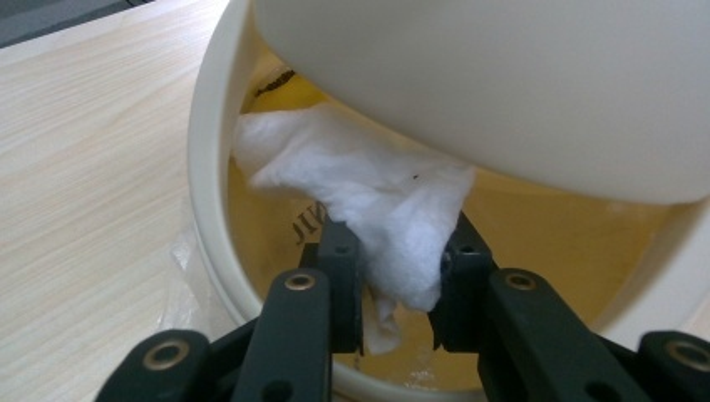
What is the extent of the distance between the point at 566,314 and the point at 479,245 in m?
0.02

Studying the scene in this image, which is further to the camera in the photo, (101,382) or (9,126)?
(9,126)

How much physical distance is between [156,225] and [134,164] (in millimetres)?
50

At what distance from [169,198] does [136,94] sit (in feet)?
0.32

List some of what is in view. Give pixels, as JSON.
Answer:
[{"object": "crumpled white tissue", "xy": [369, 193]}]

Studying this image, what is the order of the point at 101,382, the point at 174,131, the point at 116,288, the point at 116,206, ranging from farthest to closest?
1. the point at 174,131
2. the point at 116,206
3. the point at 116,288
4. the point at 101,382

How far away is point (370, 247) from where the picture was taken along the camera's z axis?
87 mm

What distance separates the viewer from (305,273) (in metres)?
0.07

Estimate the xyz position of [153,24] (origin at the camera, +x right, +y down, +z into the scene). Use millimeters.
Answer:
(-173, -152, 308)

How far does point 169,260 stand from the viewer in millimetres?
217

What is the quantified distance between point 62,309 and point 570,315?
244 mm

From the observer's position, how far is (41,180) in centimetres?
23.2

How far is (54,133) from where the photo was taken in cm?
24.9

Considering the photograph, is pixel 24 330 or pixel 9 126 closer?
pixel 24 330

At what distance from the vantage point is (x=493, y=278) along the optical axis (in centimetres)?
7.2

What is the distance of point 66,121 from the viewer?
25.4cm

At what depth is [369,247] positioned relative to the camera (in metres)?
0.09

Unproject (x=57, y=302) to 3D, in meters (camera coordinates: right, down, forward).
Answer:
(-0.165, 0.056, 0.200)
